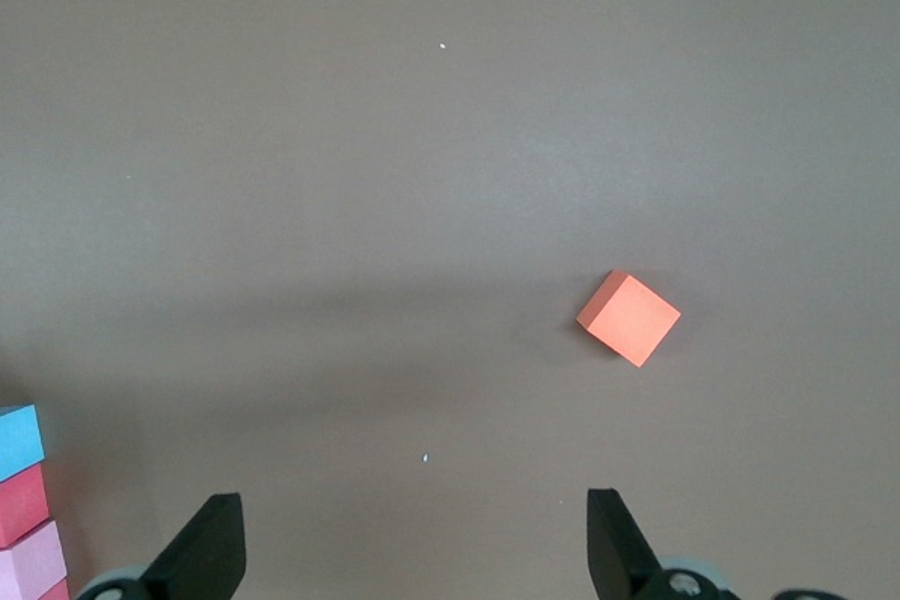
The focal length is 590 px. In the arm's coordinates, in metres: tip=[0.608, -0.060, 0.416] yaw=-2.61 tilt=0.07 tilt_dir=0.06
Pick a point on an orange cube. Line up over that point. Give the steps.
Orange cube: pixel (626, 315)
Where the gripper would land: (465, 313)
Gap right in the image ≈ 0.144 m
Gap up in the image ≈ 0.005 m
Image right, in the arm's axes = (cos(yaw), sin(yaw)) = (cos(-2.61), sin(-2.61)) = (-0.862, -0.507)
Image up, in the arm's axes = (-sin(yaw), cos(yaw)) = (0.507, -0.862)
Move = gap right × image right + gap up × image up = 0.144 × (-0.862, -0.507) + 0.005 × (0.507, -0.862) = (-0.122, -0.077) m
Goal = tip + move = (0.608, -0.060) + (-0.122, -0.077) = (0.486, -0.137) m
Distance to move = √((-0.122)² + (-0.077)²) = 0.144 m
Lined up before the move (within 0.02 m)? 0.144 ≥ 0.02, so no
